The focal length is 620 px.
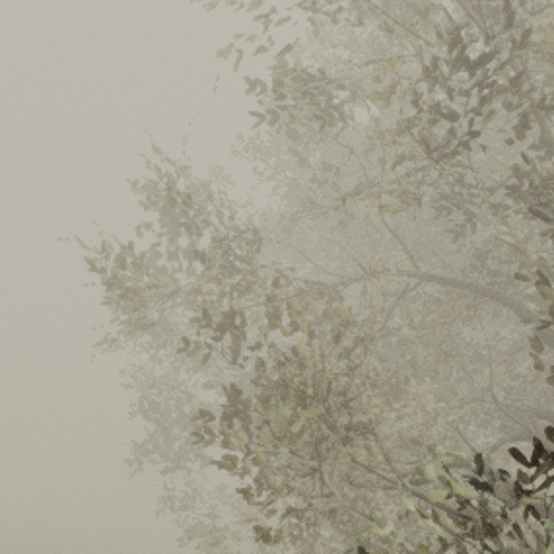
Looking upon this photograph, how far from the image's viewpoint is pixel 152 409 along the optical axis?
53.7 ft

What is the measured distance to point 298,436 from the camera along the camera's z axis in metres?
7.41

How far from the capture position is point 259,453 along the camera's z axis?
7.17 meters

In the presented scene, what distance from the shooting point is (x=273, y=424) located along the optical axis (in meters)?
7.54

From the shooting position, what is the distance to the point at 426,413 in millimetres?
12354

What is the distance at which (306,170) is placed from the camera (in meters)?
17.6

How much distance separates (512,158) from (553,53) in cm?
636

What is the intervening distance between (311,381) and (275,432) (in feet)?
3.19

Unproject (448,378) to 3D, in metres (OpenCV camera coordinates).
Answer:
(3.85, 2.28, 13.39)

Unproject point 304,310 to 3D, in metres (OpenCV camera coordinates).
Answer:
(0.53, 0.65, 11.06)

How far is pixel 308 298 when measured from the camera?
10425mm

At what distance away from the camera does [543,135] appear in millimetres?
7038

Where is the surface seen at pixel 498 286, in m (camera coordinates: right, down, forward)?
(3.63, 0.19, 9.91)

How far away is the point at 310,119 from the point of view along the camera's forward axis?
10.3 meters
